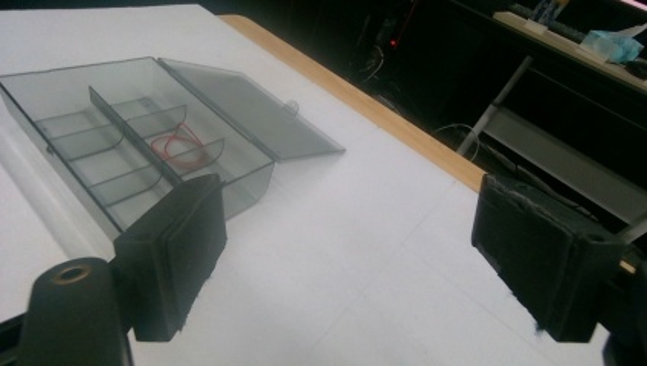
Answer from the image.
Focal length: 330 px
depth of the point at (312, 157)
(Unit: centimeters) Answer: 35cm
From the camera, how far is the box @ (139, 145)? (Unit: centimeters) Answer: 28cm
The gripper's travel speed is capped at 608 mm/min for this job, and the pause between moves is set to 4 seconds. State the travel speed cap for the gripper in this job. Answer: The travel speed is capped at 608 mm/min.
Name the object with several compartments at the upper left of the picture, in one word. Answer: Box
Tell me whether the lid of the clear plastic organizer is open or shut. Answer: Open
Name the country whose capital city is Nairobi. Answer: Kenya
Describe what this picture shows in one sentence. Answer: Two dark gripper fingers reach over a white tabletop where a clear, divided plastic box holds a loop of thin red material, with a cluttered desk in the background.
